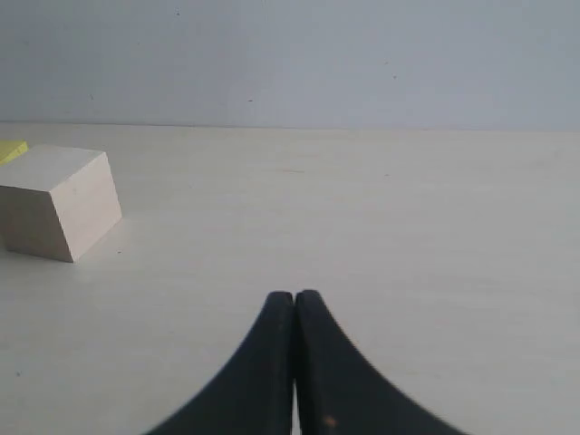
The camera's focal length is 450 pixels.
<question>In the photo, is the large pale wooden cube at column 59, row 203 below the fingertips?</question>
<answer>No.</answer>
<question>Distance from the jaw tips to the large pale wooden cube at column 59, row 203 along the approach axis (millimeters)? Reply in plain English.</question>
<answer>Estimated 268 mm.</answer>
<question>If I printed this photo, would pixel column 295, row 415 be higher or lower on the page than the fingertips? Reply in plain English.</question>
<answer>In the photo, pixel column 295, row 415 appears lower than the fingertips.</answer>
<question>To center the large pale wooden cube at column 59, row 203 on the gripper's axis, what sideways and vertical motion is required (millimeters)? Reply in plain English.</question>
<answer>Move the gripper 198 mm left and 67 mm down.</answer>
